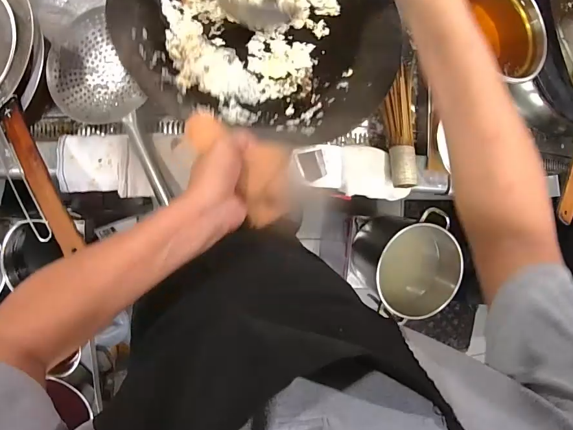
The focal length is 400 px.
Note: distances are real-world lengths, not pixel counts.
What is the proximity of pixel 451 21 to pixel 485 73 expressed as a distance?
1.83 inches

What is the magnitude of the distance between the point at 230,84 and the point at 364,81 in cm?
20.3

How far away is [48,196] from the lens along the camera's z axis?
0.51 m

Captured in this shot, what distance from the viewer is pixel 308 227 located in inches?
60.79

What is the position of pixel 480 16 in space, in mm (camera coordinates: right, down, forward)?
(403, -404, 675)

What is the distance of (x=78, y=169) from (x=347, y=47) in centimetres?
53.6

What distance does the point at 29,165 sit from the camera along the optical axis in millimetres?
525

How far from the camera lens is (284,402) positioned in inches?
9.27

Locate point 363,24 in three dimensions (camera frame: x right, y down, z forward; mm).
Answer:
(134, -326, 622)

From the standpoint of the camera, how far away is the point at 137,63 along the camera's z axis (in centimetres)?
48.9

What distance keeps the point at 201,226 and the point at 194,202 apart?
2.4 cm

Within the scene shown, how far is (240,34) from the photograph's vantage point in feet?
2.02

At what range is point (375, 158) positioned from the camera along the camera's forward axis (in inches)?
30.26

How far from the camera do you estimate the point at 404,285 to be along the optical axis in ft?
3.69

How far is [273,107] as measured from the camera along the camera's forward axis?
586 millimetres

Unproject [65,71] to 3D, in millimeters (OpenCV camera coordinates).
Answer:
(-433, -284, 661)

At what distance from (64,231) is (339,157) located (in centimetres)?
51.0

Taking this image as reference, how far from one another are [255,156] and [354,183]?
38.2 cm
